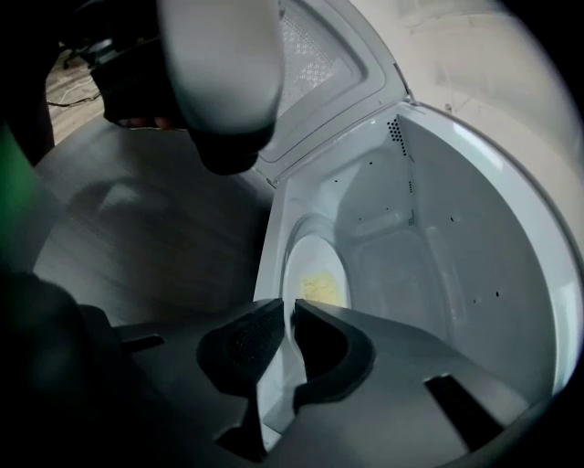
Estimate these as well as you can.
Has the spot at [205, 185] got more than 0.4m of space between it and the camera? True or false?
False.

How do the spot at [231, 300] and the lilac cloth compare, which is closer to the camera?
No lilac cloth in view.

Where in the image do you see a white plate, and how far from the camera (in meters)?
[314, 271], 0.160m

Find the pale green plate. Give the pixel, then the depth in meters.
Not in the image.

